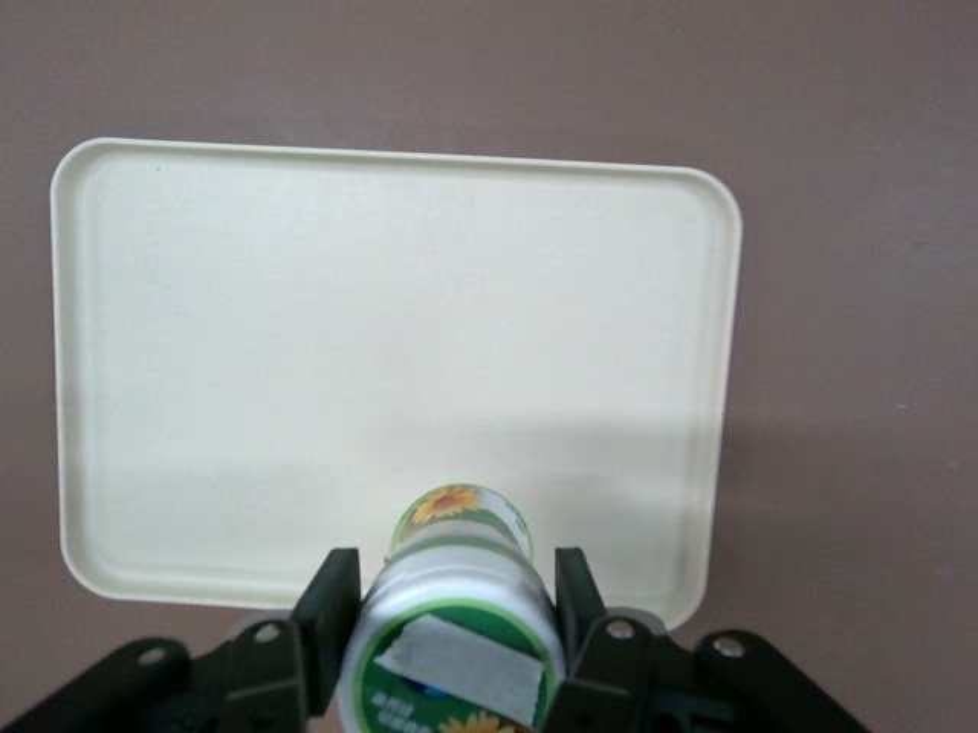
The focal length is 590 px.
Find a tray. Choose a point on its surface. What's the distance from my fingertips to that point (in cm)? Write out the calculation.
Where the fingertips would meet: pixel (459, 569), depth ~ 15.5 cm
Tray: pixel (307, 339), depth ~ 34.6 cm
Ahead = object depth - fingertip depth = 34.6 - 15.5 = 19.1 cm
Right of the fingertips ~ -10.1 cm
Down from the fingertips ~ -7.0 cm
Straight-line distance = sqrt(ahead**2 + right**2 + down**2) = sqrt(19.1**2 + (-10.1)**2 + (-7.0)**2) = 22.7 cm
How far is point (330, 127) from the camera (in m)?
0.334
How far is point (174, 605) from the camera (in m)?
0.367
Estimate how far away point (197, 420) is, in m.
0.353
